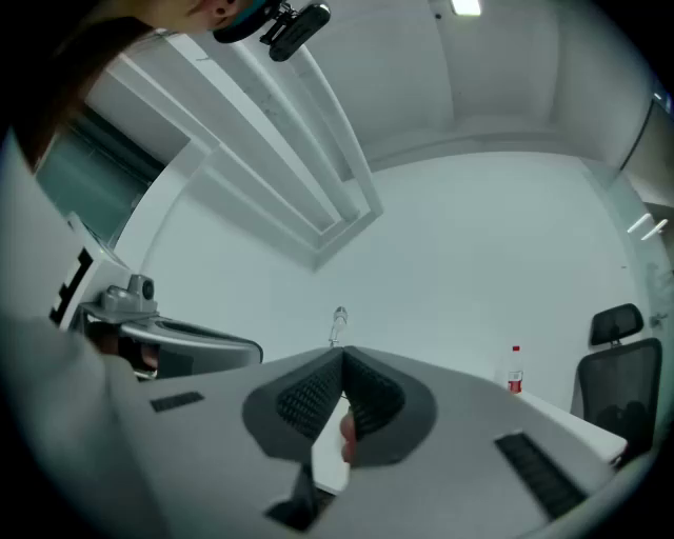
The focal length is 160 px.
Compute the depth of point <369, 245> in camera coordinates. 103.8 cm, roughly.
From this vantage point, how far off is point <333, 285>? Depth: 105.7 cm.
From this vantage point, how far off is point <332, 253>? Maybe 116.6 cm.
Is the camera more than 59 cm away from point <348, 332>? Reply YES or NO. YES
